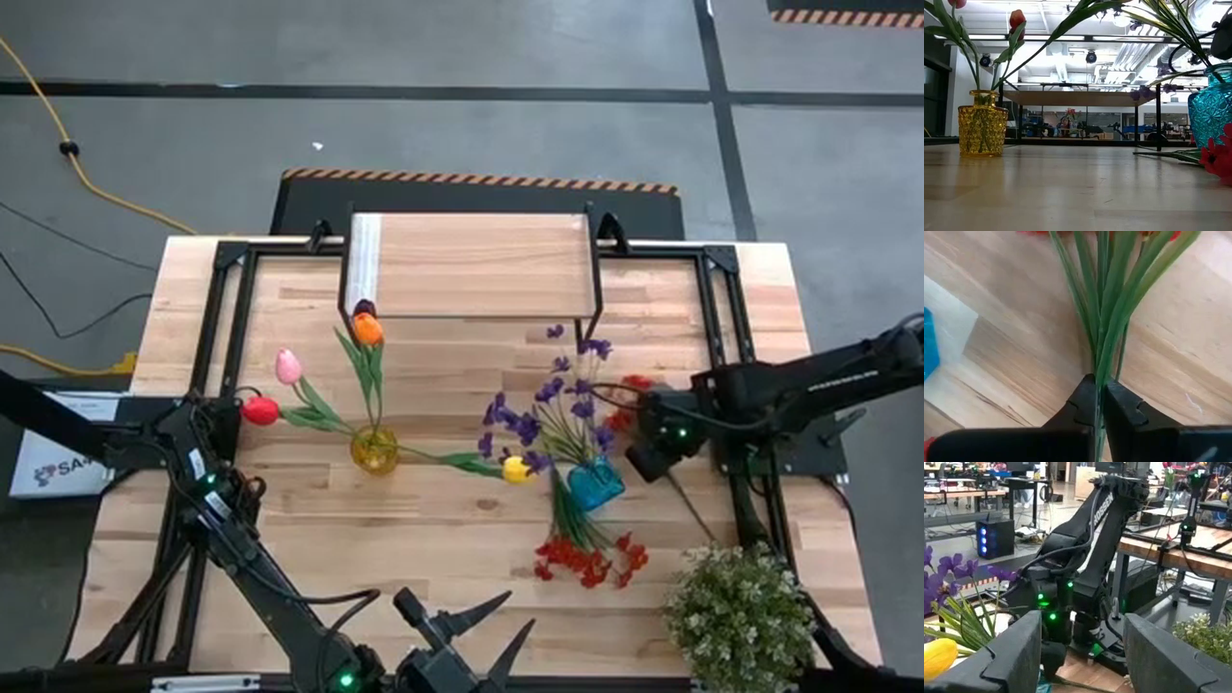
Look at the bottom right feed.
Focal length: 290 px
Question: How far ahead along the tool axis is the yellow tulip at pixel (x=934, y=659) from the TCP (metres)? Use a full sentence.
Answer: In the pointing direction, the distance still to close between the jaws and the yellow tulip at pixel (x=934, y=659) is 0.189 metres.

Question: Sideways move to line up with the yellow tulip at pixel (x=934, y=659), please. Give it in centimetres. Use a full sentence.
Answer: The horizontal offset in the image from the tool tip to the yellow tulip at pixel (x=934, y=659) is 16.1 centimetres left.

